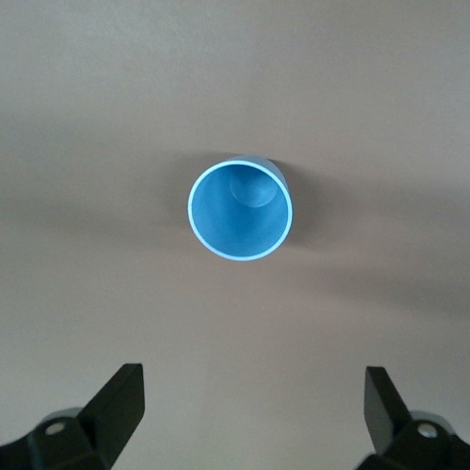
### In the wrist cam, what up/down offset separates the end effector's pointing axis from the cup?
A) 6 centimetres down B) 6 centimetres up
B

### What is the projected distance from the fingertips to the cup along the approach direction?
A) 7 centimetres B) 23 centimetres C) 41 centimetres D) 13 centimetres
B

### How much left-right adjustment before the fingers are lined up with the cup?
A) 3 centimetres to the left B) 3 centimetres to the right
A

